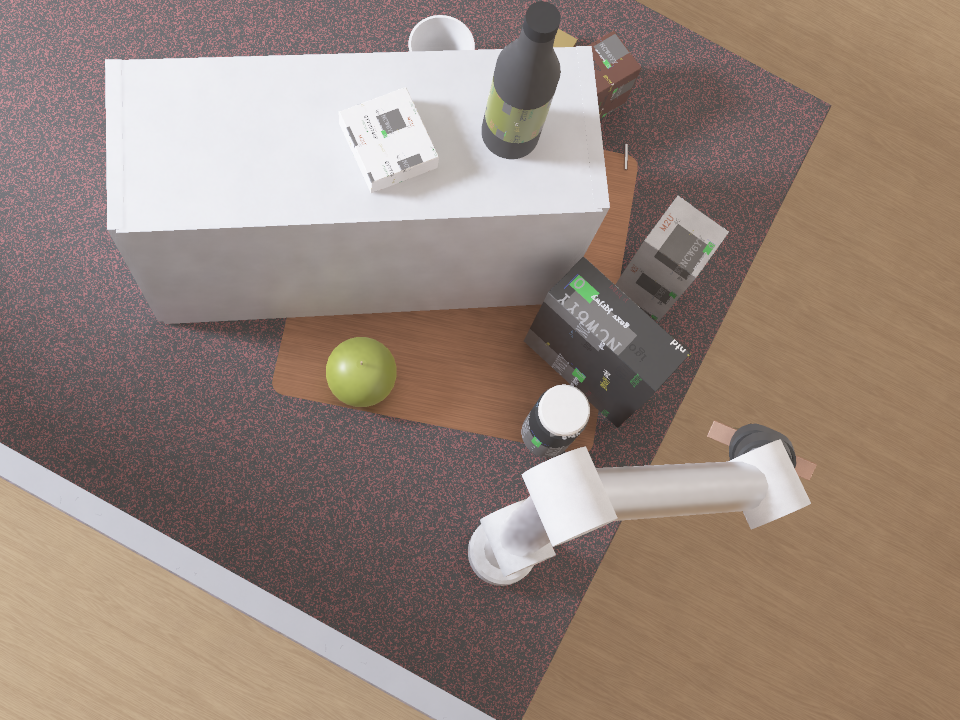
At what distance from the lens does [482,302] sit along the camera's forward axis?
155.1 cm

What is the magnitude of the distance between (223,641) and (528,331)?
994 mm

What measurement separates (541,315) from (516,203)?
0.211m

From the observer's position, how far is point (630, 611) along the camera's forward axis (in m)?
2.276

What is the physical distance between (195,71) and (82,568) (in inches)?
47.90

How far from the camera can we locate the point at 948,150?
2.568 m

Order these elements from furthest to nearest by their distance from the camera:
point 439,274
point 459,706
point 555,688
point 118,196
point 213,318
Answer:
1. point 555,688
2. point 213,318
3. point 439,274
4. point 118,196
5. point 459,706

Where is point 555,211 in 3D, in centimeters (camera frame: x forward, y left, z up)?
(126.4, -7.6, 15.0)

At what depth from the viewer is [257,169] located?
1245 mm

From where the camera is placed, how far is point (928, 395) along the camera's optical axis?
243.3 cm

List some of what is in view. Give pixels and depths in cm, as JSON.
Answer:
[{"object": "bottle", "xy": [523, 85], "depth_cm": 112.8}]

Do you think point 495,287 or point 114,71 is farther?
point 495,287

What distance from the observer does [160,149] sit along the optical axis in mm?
1240

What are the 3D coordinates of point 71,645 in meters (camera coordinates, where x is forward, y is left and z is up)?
(2.169, 0.706, -0.494)

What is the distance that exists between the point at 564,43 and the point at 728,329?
0.949m

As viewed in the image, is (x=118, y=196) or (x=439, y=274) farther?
(x=439, y=274)

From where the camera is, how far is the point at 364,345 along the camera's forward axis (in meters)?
1.472

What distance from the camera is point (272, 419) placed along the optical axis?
151.3 centimetres
